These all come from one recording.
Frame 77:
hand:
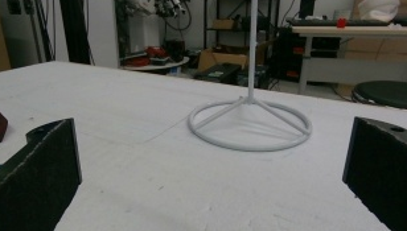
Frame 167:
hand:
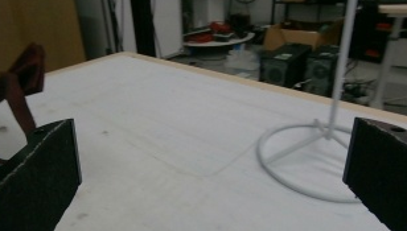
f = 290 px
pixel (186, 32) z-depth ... 121.3 inches
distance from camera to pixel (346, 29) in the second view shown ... 9.7 inches
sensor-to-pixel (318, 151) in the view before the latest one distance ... 10.9 inches
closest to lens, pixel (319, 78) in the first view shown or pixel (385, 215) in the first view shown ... pixel (385, 215) in the first view shown
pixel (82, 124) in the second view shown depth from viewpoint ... 15.5 inches
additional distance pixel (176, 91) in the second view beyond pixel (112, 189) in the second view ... 8.5 inches
